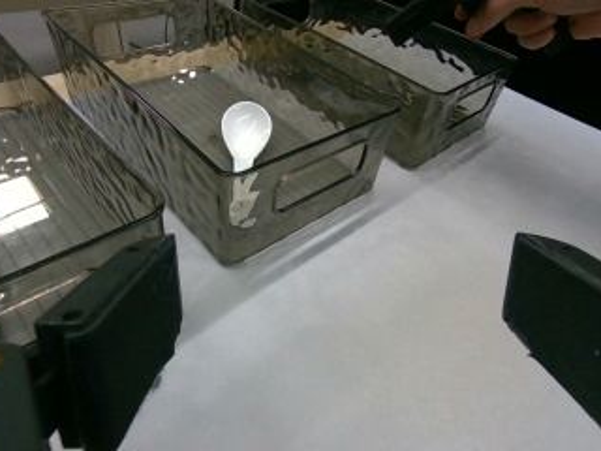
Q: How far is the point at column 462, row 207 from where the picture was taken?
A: about 33.8 cm
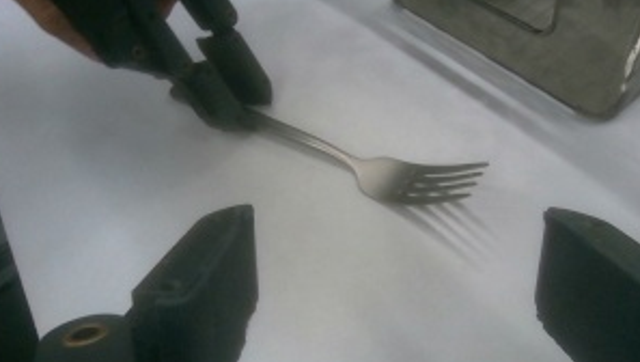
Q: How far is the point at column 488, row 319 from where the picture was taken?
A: about 16.3 cm
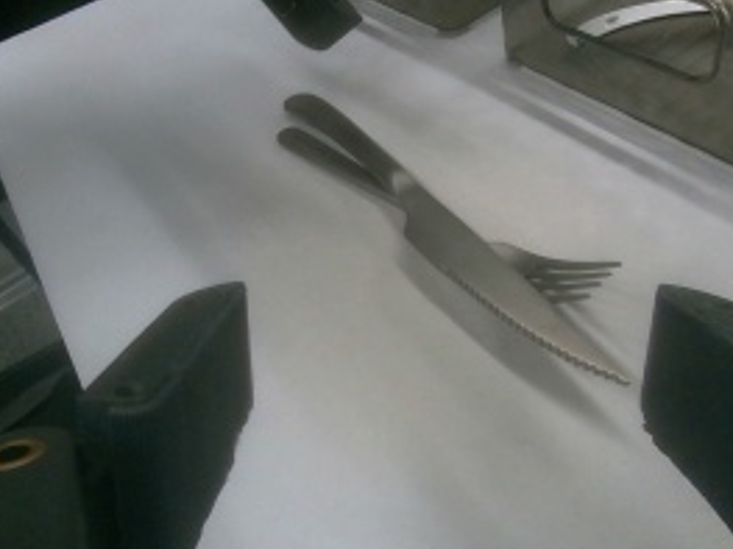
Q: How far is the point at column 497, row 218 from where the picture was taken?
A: about 24.0 cm
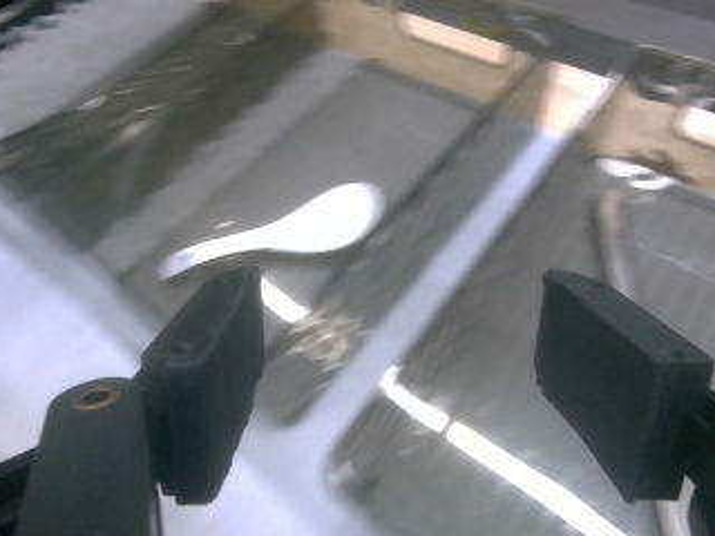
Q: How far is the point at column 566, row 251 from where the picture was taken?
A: about 27.3 cm
